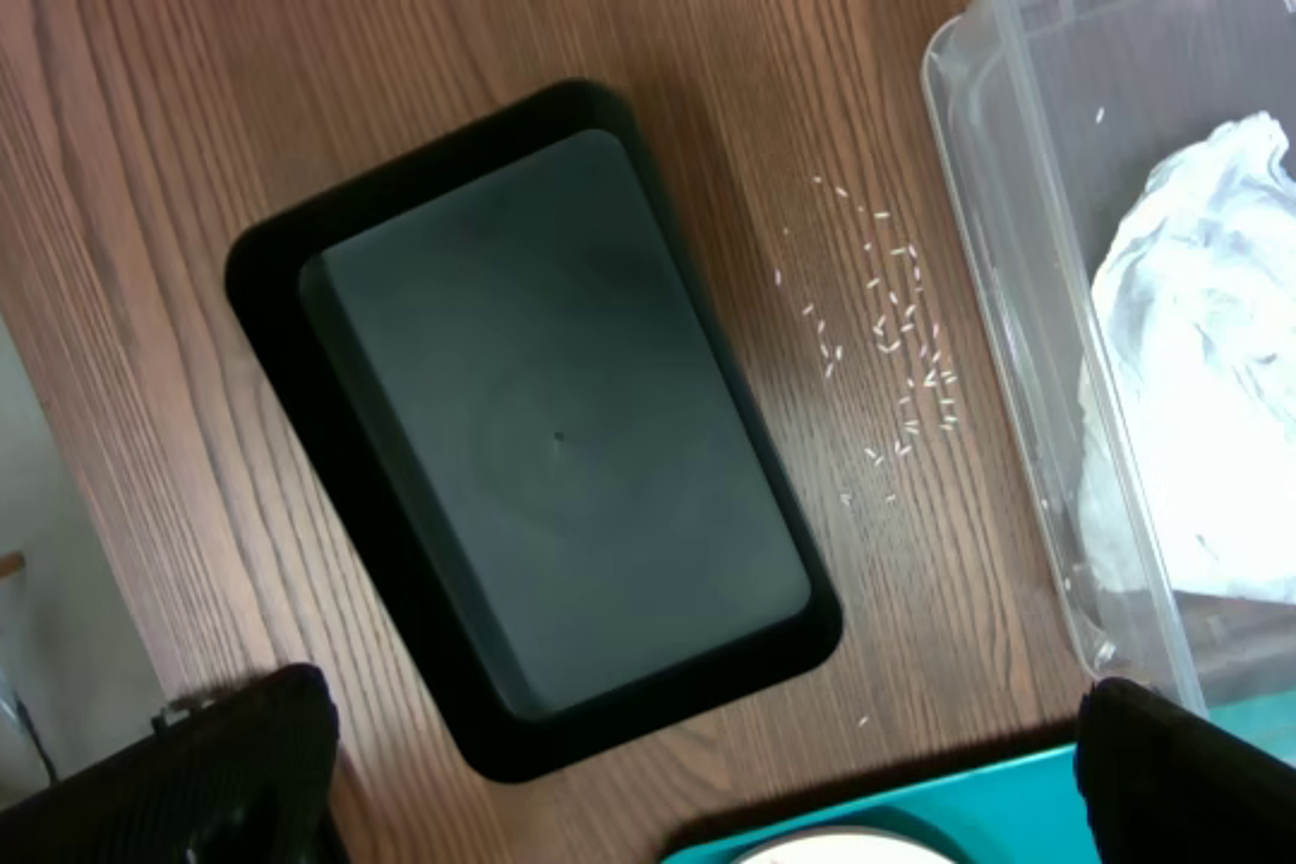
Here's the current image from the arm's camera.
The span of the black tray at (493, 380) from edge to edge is 19.1cm.
